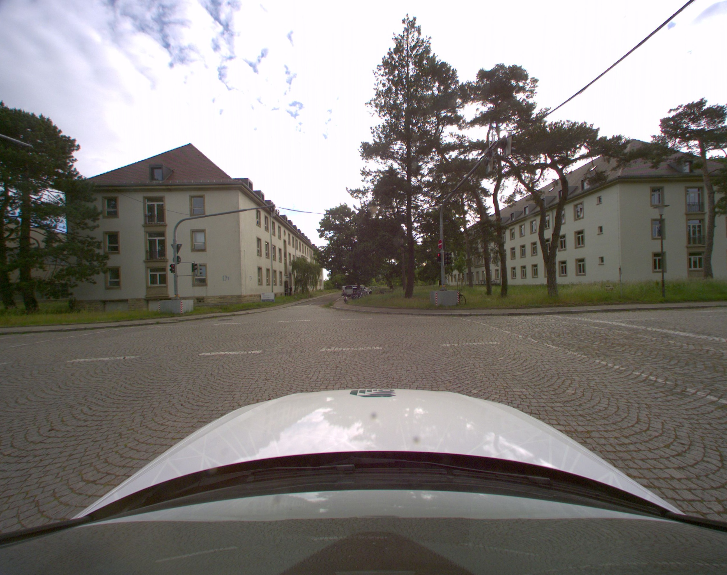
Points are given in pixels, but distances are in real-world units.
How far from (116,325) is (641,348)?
70.2ft

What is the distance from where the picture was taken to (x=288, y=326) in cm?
1102

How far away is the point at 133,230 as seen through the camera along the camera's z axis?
27.0 metres

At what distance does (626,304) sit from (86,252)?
38.4 meters

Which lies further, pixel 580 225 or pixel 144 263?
pixel 580 225

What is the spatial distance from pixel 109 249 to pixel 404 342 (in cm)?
3625

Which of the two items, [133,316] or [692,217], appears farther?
[692,217]

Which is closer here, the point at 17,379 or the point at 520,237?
the point at 17,379

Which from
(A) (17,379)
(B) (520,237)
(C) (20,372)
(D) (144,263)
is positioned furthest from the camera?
(B) (520,237)

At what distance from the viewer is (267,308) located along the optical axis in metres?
24.0

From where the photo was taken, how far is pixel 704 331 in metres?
7.49

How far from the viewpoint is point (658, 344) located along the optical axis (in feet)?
20.7

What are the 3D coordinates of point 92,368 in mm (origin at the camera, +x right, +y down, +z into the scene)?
(-5799, 1713, 5717)

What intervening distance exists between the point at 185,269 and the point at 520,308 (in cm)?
2942

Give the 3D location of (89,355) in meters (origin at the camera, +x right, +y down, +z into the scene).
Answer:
(-7.15, 1.77, 6.97)

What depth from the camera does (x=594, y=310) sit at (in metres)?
13.3

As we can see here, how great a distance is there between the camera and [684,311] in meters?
11.8

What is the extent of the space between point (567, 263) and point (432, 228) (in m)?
27.8

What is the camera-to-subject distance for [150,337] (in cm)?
949

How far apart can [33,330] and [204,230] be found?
15789mm

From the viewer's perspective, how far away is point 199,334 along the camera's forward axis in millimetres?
9747

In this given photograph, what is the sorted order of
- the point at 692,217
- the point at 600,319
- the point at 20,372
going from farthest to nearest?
the point at 692,217 > the point at 600,319 > the point at 20,372

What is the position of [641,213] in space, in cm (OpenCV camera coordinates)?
(2913, -765, 2907)
